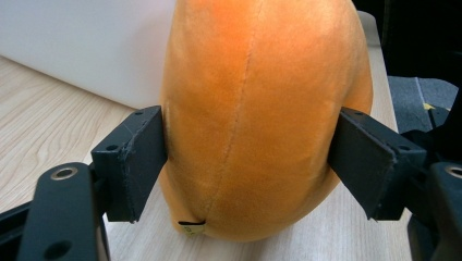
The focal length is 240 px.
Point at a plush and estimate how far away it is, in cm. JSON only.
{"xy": [256, 109], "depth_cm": 8.2}
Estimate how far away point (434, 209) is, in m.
0.062
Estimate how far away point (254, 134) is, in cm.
8.5
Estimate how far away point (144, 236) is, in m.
0.151
